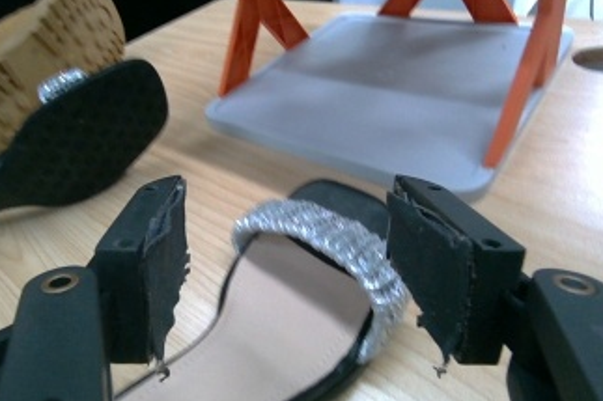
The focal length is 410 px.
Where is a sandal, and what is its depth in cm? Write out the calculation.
Position in the image: (316, 291)
Opposite edges: (225, 285), (355, 376)
Apparent size = sqrt((355 - 225)^2 + (376 - 285)^2) = 159 px
Actual size ≈ 7.5 cm
Depth = focal length * actual size / apparent size = 410 * 7.5 / 159 = 19.3 cm
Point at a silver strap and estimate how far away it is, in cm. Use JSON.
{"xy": [299, 219], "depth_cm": 19.4}
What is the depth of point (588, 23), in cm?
38.5
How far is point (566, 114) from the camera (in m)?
0.289
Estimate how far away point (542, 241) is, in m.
0.214
